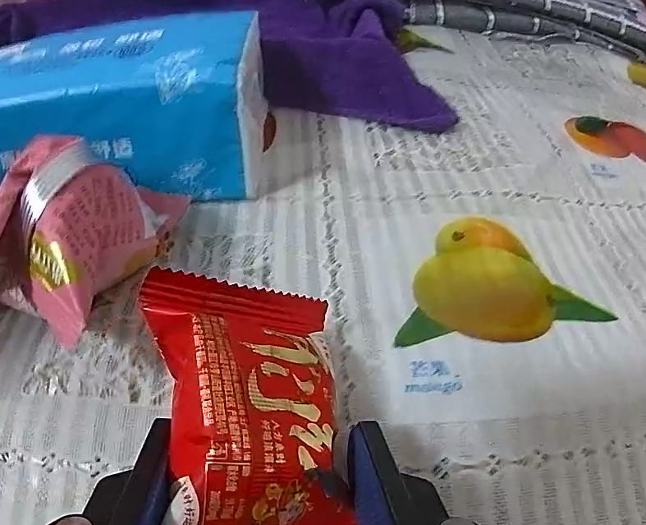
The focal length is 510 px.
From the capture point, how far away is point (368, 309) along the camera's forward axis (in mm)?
166

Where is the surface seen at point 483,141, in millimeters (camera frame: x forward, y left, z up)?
(250, -84, 63)

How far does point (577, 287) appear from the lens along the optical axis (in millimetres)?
177

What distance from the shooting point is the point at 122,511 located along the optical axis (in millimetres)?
72

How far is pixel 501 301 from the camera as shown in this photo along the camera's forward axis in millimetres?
170

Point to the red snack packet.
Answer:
(257,436)

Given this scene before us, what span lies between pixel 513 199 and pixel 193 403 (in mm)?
172

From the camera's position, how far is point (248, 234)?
19.3 centimetres

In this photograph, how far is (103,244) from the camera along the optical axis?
5.63 inches

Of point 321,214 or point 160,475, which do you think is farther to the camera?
point 321,214

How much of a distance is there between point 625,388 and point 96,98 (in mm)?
216

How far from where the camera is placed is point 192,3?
1.311ft

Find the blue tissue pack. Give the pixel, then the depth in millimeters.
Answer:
(109, 108), 177 millimeters

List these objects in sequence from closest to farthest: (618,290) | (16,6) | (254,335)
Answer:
(254,335), (618,290), (16,6)

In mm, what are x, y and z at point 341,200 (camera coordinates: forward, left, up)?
(209, -8, 26)

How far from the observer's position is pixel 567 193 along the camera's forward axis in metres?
0.220

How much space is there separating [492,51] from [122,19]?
12.48 inches

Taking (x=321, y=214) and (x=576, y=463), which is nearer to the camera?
(x=576, y=463)

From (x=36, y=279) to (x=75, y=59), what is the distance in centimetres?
11.2
